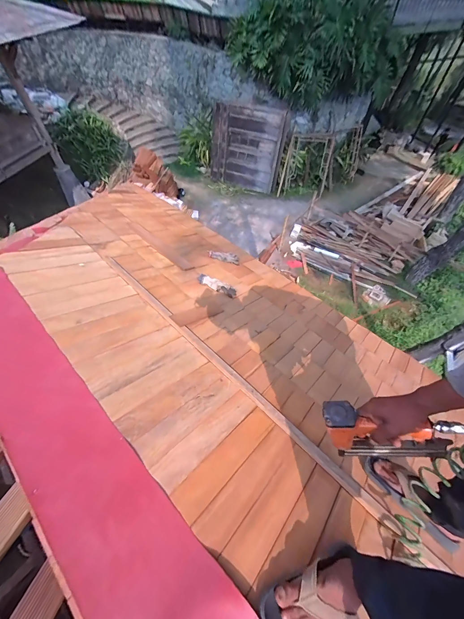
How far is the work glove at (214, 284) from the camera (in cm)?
134.8
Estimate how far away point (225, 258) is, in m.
1.627
